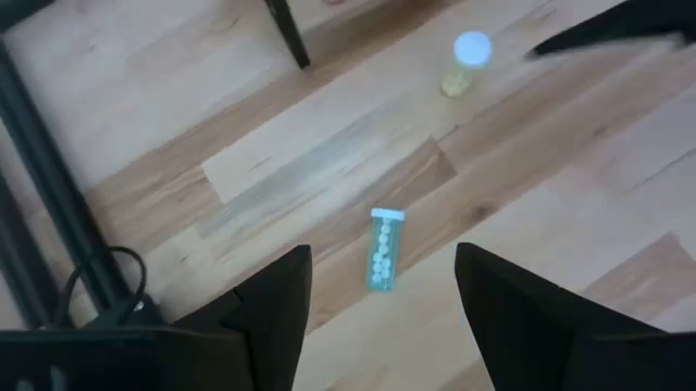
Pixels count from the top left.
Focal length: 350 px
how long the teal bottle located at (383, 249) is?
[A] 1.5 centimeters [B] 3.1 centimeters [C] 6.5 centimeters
[C] 6.5 centimeters
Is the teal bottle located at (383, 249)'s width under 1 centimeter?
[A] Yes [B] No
[B] No
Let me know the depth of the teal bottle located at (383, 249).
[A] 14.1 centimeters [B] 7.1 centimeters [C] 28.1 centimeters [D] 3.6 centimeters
[C] 28.1 centimeters
